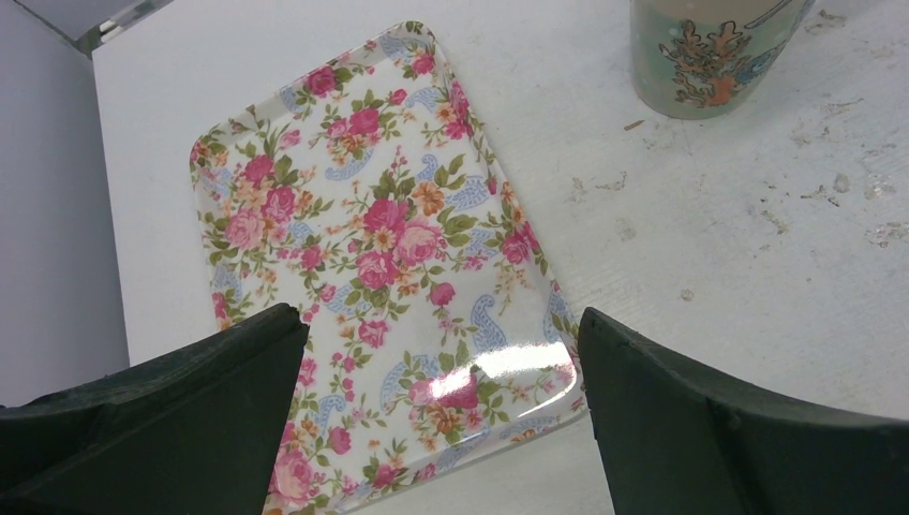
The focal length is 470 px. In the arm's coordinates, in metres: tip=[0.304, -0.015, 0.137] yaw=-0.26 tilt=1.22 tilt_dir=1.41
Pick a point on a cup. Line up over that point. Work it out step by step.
Cup: at (709, 43)
Where the gripper would land: (503, 361)
Offset right in the picture ≈ 0.113 m
Offset up in the picture ≈ 0.132 m
Picture right, in the arm's axes = (cos(yaw), sin(yaw)) = (cos(-0.26), sin(-0.26)) = (0.966, -0.257)
Picture up, in the arm's axes = (-sin(yaw), cos(yaw)) = (0.257, 0.966)
Move = offset right * picture right + offset up * picture up = 0.113 * (0.966, -0.257) + 0.132 * (0.257, 0.966) = (0.143, 0.098) m
Goal = tip + move = (0.304, -0.015) + (0.143, 0.098) = (0.447, 0.083) m
Length of the move = sqrt(0.143^2 + 0.098^2) = 0.173 m
Already lined up (within 0.02 m)? 0.173 >= 0.02, so no
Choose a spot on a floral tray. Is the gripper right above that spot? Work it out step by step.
Floral tray: at (368, 230)
Where the gripper would land: (503, 361)
Offset right in the picture ≈ -0.089 m
Offset up in the picture ≈ 0.089 m
Picture right, in the arm's axes = (cos(yaw), sin(yaw)) = (cos(-0.26), sin(-0.26)) = (0.966, -0.257)
Picture up, in the arm's axes = (-sin(yaw), cos(yaw)) = (0.257, 0.966)
Move = offset right * picture right + offset up * picture up = -0.089 * (0.966, -0.257) + 0.089 * (0.257, 0.966) = (-0.063, 0.109) m
Goal = tip + move = (0.304, -0.015) + (-0.063, 0.109) = (0.241, 0.094) m
Length of the move = sqrt((-0.063)^2 + 0.109^2) = 0.126 m
Lined up (within 0.02 m)? 0.126 >= 0.02, so no
